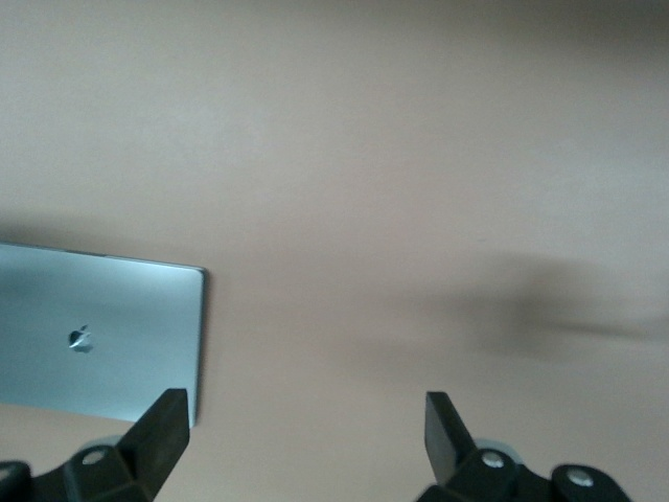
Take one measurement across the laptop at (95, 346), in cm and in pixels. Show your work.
True span ≈ 20.9 cm
Endpoints: (88, 413), (106, 256)
Span in pixels = √((106 − 88)² + (413 − 256)²) = 158 px
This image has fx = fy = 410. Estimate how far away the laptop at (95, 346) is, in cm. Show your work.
Depth = focal length × true span ÷ span in pixels = 410 × 20.9 ÷ 158 = 54.2 cm
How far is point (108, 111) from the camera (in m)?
0.48
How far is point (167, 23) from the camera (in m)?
0.47
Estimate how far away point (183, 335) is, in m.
0.50
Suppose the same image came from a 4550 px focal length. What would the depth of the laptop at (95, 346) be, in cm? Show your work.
Depth = focal length × true span ÷ span in pixels = 4550 × 20.9 ÷ 158 = 601.9 cm
